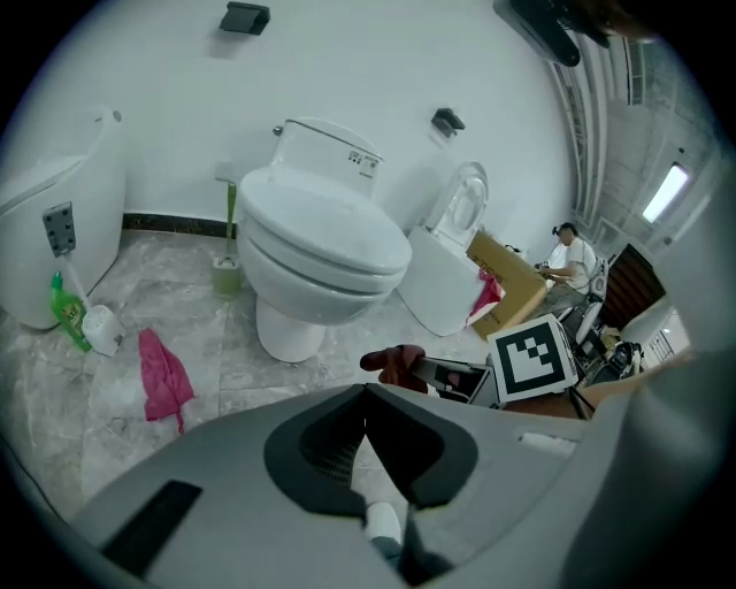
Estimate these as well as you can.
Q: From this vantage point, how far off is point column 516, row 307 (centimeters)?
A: The depth at point column 516, row 307 is 106.2 centimetres.
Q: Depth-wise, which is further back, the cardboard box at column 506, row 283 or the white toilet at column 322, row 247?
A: Comparing how far the cardboard box at column 506, row 283 and the white toilet at column 322, row 247 are from the camera, the farther is the cardboard box.
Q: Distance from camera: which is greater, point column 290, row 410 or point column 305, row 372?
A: For point column 290, row 410 versus point column 305, row 372, the deeper object is point column 305, row 372.
